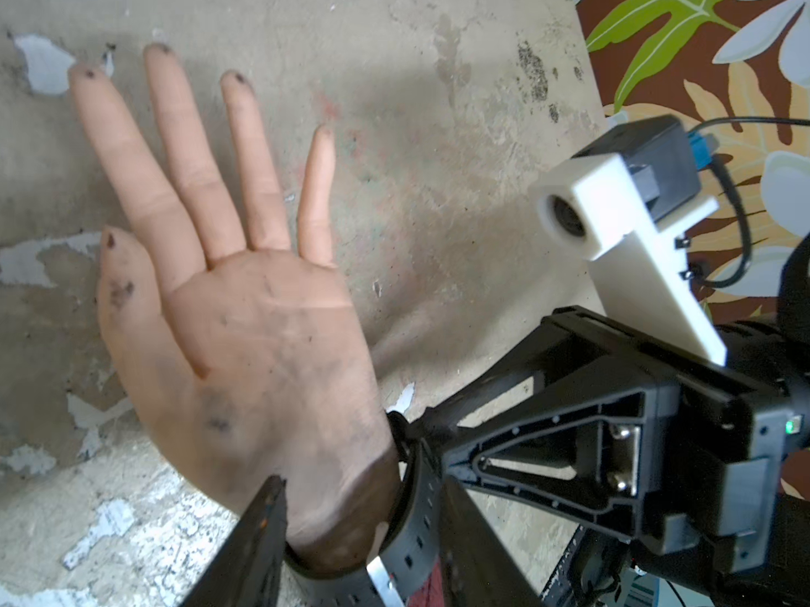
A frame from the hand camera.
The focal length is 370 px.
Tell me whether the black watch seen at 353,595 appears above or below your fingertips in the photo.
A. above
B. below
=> B
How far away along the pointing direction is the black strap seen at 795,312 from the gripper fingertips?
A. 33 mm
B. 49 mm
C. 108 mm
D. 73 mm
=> D
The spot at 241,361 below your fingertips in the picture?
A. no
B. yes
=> A
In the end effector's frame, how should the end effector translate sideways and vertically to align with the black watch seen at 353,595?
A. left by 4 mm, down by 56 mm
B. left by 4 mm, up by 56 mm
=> A
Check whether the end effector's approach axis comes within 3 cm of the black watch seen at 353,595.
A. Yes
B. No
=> B
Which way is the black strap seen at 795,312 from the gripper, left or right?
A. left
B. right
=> B
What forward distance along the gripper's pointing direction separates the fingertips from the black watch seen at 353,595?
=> 6 mm.
